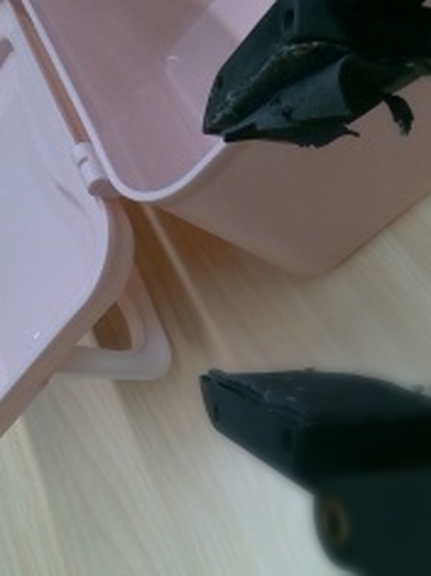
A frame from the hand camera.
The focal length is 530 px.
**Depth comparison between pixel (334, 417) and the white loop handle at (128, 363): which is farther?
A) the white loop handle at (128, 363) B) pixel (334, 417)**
A

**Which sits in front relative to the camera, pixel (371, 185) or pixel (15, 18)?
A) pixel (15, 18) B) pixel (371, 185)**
B

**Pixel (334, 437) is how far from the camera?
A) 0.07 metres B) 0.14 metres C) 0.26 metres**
A

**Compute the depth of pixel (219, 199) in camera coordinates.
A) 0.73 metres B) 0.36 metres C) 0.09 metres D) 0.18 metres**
D

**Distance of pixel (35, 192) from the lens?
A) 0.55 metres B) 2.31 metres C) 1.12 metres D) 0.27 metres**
D

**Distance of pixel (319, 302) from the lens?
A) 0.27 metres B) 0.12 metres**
A

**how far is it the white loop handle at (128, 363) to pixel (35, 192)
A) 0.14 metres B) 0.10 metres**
B

